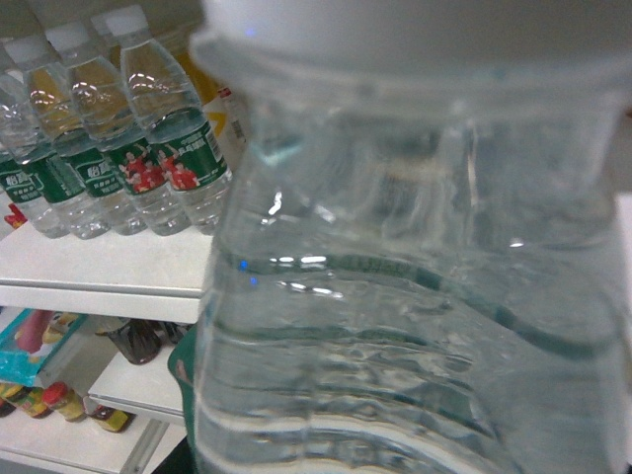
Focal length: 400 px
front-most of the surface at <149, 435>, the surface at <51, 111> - The surface at <51, 111>
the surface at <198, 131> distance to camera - 37.5 centimeters
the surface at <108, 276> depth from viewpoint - 43.3 centimeters
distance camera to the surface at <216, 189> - 40.6 centimeters
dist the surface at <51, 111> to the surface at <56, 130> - 2.0 centimeters
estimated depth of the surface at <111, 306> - 41.8 centimeters
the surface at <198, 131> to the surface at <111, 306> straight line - 20.9 centimeters
